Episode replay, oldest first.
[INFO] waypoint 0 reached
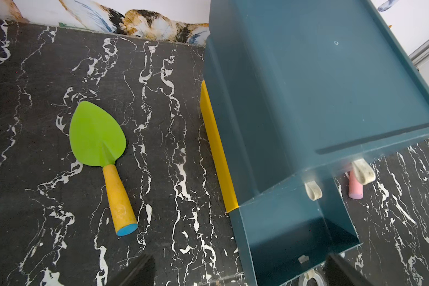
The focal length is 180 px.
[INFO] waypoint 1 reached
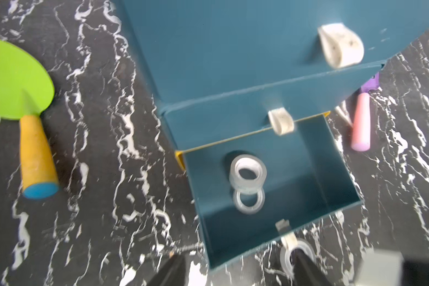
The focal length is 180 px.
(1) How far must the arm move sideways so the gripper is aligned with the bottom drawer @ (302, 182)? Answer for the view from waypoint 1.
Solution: Roughly 9 centimetres to the right.
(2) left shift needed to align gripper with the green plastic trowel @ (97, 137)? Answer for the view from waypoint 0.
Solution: yes
